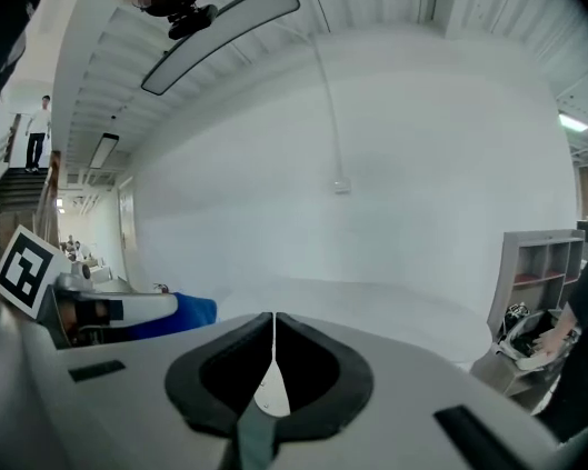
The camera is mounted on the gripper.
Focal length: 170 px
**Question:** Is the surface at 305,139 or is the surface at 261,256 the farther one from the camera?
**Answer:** The surface at 261,256 is farther.

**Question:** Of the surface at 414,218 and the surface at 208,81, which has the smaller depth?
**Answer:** The nearer one is the surface at 414,218.

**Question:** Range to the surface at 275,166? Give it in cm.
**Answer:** It's 108.1 cm away.

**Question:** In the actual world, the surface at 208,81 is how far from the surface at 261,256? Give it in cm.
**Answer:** The distance is about 178.7 cm.

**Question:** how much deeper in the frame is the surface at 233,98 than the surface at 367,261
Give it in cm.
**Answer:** The gap is 18.7 cm.

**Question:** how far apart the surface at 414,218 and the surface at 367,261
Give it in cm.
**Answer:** Roughly 35.4 cm in a straight line.

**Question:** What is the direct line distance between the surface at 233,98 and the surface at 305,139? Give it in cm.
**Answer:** Somewhere around 82.0 cm.

